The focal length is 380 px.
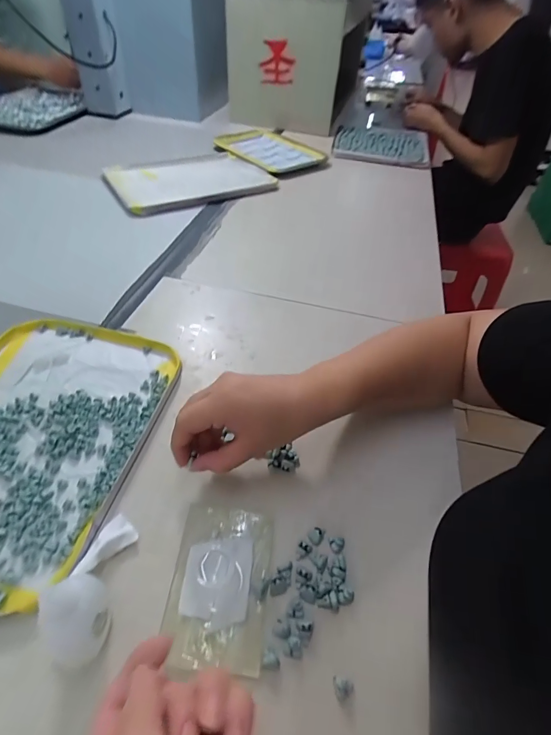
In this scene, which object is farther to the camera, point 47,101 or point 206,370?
point 47,101

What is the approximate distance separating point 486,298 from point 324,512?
1413 mm

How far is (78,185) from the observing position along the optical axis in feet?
2.512

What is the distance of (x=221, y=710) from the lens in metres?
0.176

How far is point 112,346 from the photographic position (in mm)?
439

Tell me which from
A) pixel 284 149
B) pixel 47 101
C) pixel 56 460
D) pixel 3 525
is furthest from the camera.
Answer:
pixel 47 101

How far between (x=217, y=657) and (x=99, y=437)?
206 mm

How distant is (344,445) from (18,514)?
0.910 ft

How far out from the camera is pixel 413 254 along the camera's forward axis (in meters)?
1.176

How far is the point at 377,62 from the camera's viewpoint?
6.338 feet

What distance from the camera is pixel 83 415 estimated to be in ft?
1.186

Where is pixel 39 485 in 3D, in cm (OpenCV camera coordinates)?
(-19.6, 9.8, 31.3)

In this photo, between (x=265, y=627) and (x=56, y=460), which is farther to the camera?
(x=56, y=460)

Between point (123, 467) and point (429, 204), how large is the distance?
1018mm

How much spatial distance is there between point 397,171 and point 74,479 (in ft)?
3.134

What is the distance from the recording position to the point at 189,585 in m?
0.269

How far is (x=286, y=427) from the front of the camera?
0.951 feet

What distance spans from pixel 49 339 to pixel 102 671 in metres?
0.337

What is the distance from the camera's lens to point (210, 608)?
26.0cm

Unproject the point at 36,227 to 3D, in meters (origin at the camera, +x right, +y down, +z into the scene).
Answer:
(-0.529, -0.309, 0.835)

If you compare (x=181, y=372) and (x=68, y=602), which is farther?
(x=181, y=372)

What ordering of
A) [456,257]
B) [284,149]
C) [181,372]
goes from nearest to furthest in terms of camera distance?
[181,372] < [284,149] < [456,257]

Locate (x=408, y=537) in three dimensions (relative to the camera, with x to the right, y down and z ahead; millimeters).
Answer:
(106, 135, 300)
